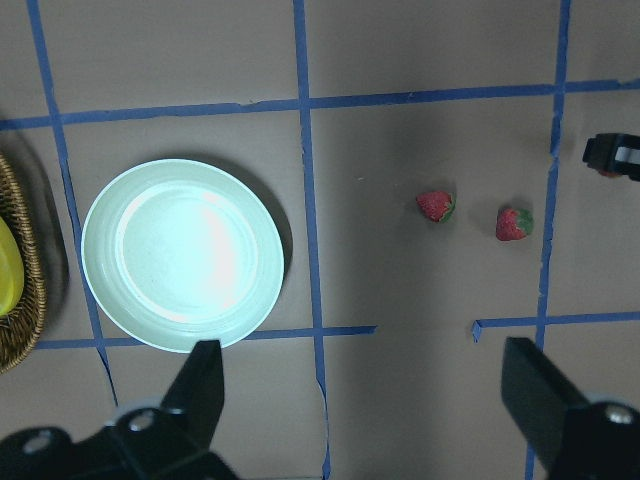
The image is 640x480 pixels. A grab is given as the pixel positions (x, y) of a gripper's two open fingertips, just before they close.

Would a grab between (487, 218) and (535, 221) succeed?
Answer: Yes

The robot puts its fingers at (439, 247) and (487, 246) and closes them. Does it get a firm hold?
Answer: No

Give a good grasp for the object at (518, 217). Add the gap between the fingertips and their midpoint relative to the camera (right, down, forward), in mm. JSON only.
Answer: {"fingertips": [[492, 247], [528, 199]], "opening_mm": 58, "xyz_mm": [180, -14, 462]}

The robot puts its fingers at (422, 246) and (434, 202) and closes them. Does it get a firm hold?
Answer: No

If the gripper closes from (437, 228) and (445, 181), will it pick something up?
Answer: Yes

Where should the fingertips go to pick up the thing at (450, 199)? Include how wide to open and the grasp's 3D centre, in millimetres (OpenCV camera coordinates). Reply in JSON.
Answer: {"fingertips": [[433, 228], [438, 180]], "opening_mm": 48, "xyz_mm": [106, -33, 457]}

